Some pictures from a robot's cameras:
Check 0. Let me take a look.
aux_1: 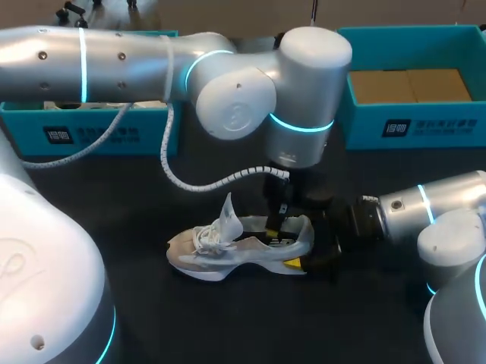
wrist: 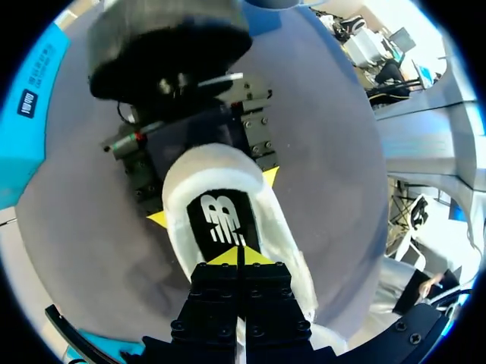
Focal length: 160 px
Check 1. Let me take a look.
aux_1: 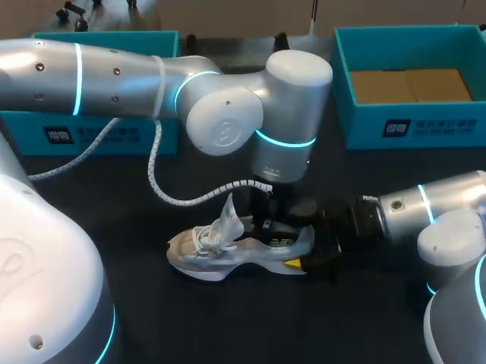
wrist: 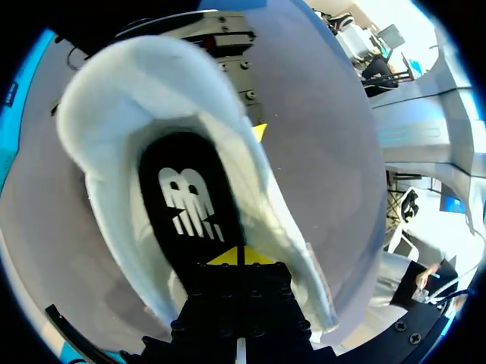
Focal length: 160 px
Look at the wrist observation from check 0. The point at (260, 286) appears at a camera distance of 7.0 cm.
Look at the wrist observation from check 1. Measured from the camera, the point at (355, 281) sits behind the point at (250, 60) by 9.8 cm.
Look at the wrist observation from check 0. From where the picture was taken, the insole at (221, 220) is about 14.4 cm away.
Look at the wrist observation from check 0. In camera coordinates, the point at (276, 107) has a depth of 18.7 cm.
